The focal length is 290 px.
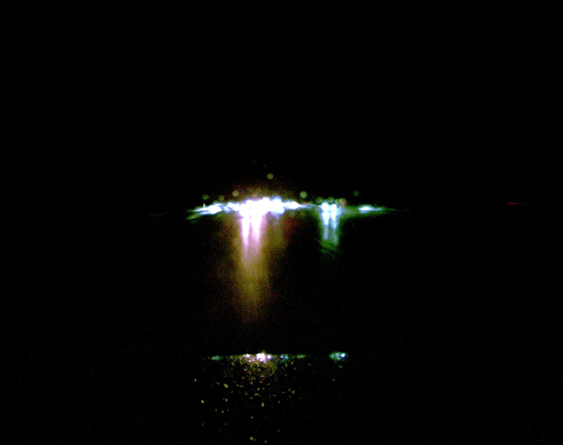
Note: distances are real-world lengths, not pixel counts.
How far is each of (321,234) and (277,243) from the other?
346 cm

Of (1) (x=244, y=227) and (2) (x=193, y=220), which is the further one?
(2) (x=193, y=220)

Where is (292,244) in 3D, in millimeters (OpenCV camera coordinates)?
(411, 851, 11415)

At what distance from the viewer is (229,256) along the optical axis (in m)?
9.20

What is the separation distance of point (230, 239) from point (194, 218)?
18497mm

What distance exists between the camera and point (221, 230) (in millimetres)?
17927

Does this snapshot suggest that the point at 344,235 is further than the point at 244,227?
No

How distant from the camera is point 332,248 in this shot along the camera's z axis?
34.2ft

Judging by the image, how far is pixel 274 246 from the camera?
11.2 m

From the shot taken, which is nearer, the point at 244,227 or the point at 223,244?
the point at 223,244

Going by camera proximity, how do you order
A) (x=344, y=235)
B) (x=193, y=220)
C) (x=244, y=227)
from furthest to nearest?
(x=193, y=220) > (x=244, y=227) > (x=344, y=235)

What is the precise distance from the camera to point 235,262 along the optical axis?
826 cm

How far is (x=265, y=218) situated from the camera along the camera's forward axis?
97.5 ft

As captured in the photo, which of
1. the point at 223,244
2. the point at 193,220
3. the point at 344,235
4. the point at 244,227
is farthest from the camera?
the point at 193,220

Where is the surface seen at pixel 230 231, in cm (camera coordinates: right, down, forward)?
(-308, 53, 1746)

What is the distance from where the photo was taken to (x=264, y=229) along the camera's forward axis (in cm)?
1819

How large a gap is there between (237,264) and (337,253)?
3243mm

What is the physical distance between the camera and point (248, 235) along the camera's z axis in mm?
14948

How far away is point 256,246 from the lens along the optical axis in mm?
11248

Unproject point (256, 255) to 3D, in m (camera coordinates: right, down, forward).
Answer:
(-0.78, 1.06, 9.37)

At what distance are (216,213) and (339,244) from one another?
2981cm

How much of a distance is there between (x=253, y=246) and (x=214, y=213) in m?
28.8

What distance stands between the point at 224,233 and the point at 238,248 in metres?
5.94
